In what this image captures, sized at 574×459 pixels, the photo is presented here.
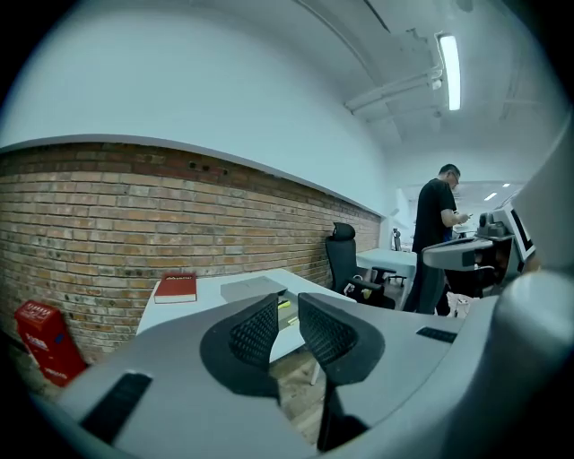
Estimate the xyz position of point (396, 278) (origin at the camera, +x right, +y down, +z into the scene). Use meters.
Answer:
(2.457, 1.114, 2.458)

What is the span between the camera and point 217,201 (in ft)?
2.277

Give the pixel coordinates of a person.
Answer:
(437,234)

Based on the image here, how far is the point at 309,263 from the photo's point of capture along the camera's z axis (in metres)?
1.167

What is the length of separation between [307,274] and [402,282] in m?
2.382

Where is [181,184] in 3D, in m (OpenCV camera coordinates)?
(-0.542, -0.230, 0.571)

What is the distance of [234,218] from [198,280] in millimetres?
399

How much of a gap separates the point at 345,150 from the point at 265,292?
1500 millimetres

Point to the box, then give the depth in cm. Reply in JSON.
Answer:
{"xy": [252, 287], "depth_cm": 53.9}

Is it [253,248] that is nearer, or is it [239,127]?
[239,127]

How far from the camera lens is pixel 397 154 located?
2203mm

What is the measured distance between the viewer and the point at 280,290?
1.740ft

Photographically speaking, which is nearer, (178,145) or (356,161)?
(178,145)

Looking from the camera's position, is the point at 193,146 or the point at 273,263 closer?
the point at 193,146

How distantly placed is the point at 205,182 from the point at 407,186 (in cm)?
328.5

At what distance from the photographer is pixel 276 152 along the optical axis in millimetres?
755

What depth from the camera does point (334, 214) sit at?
1.369m

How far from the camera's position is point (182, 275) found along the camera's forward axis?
0.561 metres

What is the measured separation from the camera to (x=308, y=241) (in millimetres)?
1147
